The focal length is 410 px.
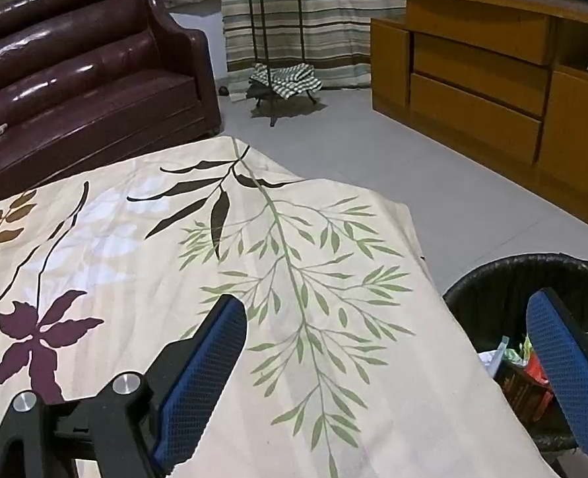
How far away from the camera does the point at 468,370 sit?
0.222 meters

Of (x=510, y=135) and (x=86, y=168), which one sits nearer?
(x=510, y=135)

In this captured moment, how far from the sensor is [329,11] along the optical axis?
1.984m

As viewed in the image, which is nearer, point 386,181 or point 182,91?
point 386,181

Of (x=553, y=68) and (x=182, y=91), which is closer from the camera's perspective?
(x=553, y=68)

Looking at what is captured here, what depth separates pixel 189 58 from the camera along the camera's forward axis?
5.763ft

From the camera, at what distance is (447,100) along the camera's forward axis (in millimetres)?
1469

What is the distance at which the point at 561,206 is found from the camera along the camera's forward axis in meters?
1.173

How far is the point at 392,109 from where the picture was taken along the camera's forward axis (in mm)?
1853

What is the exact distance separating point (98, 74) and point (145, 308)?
197.9 cm

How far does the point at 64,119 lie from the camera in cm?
156.5

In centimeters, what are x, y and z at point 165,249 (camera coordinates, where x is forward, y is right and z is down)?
(36.0, -11.8, 1.1)

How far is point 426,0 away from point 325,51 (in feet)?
2.943

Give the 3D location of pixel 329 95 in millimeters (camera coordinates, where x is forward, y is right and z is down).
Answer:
(2239, 189, -826)

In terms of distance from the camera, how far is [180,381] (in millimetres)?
85

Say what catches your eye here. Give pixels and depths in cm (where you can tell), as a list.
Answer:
- brown leather sofa (30, 99)
- plant stand (258, 12)
- floral tablecloth (116, 277): 33.8 cm
- wooden cabinet (519, 92): 113.6 cm

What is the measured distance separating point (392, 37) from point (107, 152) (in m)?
1.362

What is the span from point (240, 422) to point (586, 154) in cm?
125.1
